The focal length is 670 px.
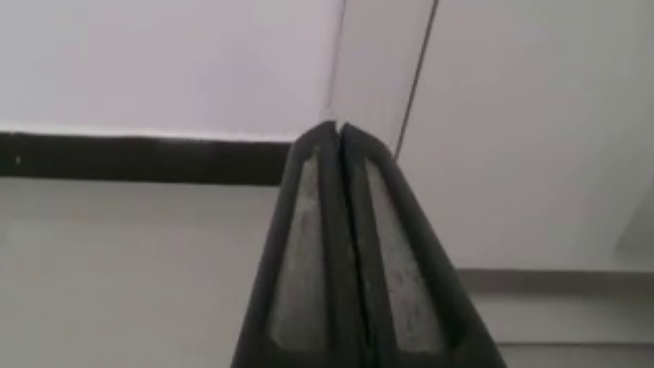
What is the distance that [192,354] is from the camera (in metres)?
0.635

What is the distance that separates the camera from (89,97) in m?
0.703

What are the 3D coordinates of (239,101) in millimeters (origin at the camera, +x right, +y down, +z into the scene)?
(-100, -91, 734)

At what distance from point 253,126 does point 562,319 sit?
0.396m

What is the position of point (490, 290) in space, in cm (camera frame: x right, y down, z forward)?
(16.4, 10.9, 69.5)

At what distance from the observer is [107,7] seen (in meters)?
0.644

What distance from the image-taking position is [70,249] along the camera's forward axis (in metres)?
0.692

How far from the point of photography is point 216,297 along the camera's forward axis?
2.249 feet

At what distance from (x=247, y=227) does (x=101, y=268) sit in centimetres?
16.5

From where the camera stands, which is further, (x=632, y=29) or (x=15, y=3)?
(x=15, y=3)

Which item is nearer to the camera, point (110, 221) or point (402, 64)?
point (402, 64)

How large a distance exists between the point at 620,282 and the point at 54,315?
23.24 inches

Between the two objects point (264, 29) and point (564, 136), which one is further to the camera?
point (264, 29)

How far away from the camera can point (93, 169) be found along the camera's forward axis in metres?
0.747

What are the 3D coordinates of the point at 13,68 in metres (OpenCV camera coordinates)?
(-0.328, -0.120, 0.668)

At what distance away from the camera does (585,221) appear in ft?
1.934

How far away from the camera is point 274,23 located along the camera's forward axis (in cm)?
68.1

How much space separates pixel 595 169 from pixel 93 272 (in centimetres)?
48.6

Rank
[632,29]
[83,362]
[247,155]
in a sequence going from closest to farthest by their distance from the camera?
[632,29]
[83,362]
[247,155]

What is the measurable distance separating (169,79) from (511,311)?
17.27 inches

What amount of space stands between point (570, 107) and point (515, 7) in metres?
0.104

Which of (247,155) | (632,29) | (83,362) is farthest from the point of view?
(247,155)

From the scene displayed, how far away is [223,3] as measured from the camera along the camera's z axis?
66.0cm
